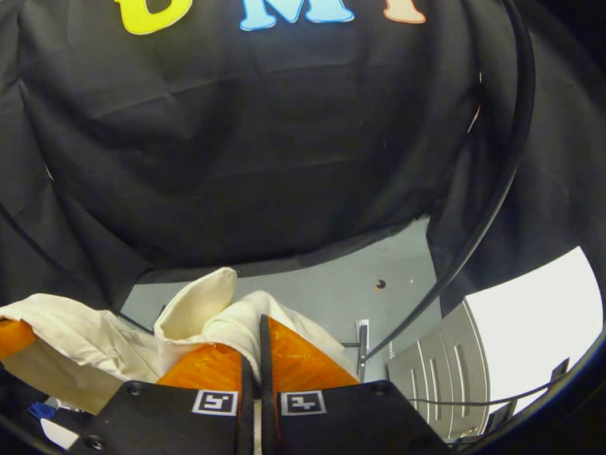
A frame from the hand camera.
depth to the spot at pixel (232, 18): 0.471 m.
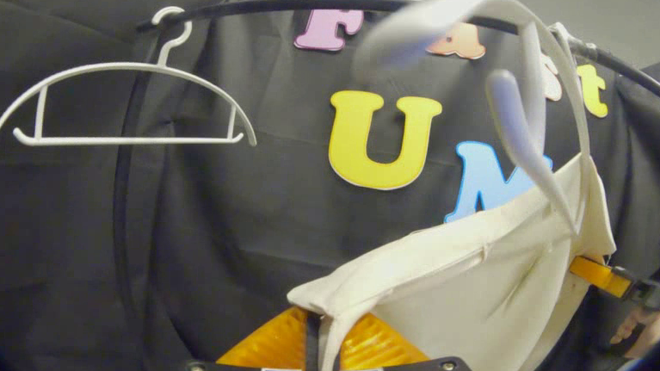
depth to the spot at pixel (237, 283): 0.752 m.
